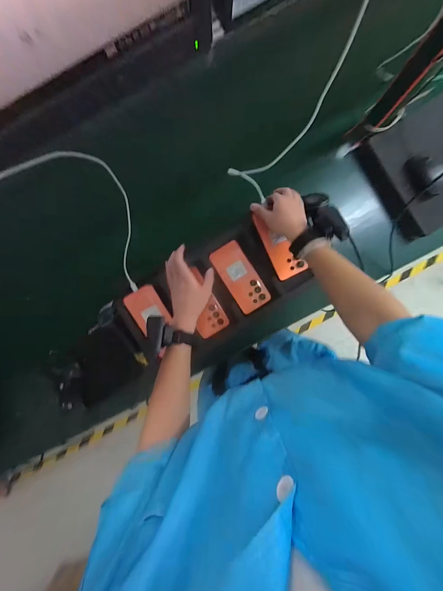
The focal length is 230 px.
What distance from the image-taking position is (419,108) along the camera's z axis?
0.640 meters

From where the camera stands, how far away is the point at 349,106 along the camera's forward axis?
55.0 centimetres

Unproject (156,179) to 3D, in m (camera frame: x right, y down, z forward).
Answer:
(-0.146, -0.260, 0.512)

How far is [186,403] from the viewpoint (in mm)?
396

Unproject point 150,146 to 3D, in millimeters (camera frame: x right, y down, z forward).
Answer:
(-151, -315, 485)

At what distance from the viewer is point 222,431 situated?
305 millimetres

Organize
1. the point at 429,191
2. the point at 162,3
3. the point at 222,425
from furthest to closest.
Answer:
the point at 429,191 > the point at 222,425 > the point at 162,3

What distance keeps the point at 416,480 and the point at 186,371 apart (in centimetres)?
32.1

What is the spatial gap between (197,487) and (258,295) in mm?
389

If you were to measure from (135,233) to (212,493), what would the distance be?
1.560 feet

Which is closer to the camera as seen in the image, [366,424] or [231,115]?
[366,424]

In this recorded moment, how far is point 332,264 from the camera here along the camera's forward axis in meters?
0.393

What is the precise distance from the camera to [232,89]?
0.473 meters

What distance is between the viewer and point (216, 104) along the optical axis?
1.599ft

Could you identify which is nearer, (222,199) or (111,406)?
(222,199)

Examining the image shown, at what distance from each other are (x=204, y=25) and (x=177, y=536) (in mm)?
436

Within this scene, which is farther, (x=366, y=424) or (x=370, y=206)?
(x=370, y=206)

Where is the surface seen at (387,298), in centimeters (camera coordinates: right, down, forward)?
(23.8, 0.4, 32.8)

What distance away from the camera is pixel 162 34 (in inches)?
7.13

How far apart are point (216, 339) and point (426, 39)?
711mm

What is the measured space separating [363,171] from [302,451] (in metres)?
0.690

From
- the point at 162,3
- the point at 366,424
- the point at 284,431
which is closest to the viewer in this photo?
the point at 162,3

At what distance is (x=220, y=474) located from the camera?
24.3 cm
